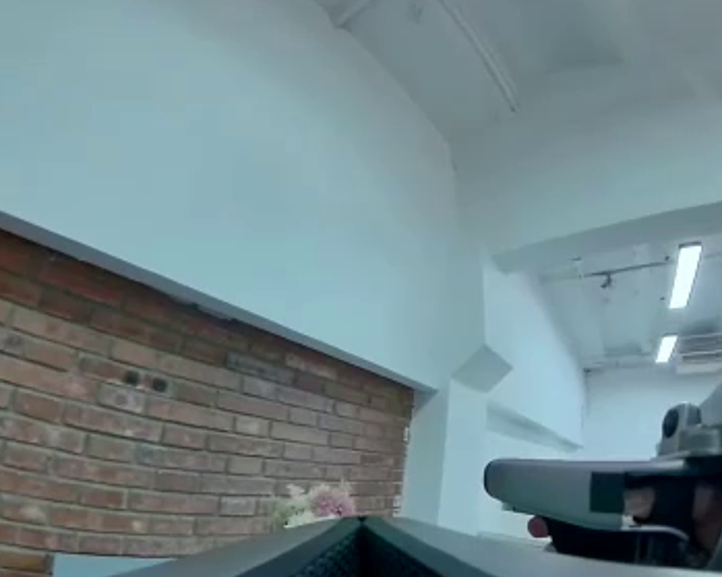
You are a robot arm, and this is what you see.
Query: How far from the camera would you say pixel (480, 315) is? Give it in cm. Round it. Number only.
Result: 136
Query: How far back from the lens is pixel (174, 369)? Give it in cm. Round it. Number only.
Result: 72
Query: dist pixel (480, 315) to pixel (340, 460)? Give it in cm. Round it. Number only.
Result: 87
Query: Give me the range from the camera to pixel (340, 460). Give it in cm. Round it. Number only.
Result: 101
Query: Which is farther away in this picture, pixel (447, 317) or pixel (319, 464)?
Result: pixel (447, 317)
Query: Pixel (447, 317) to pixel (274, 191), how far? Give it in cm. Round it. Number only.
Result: 95
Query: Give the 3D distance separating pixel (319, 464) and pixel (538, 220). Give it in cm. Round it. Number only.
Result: 150
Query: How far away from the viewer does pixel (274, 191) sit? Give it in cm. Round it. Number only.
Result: 94
